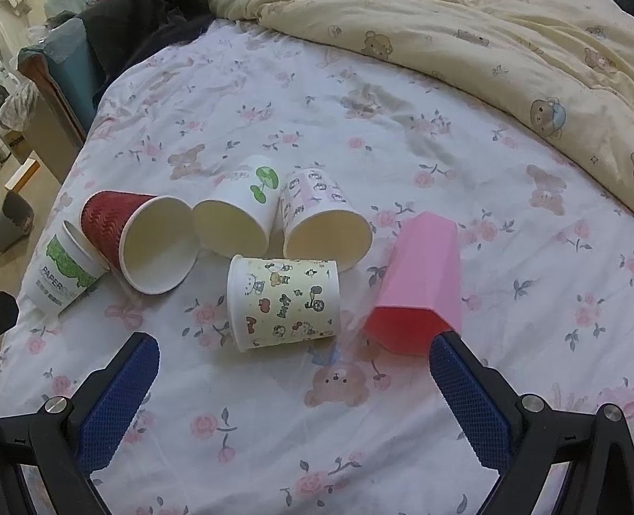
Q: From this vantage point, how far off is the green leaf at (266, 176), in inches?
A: Around 11.1 inches.
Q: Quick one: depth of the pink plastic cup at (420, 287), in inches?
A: Around 7.8 inches.
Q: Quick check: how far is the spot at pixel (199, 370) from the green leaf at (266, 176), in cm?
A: Around 17.3 centimeters.
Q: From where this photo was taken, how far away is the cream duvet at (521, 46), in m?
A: Around 0.366 meters.
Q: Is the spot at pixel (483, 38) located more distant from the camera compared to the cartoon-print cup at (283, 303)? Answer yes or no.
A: Yes.
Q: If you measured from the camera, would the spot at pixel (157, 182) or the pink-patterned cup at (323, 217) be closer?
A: The pink-patterned cup at (323, 217).
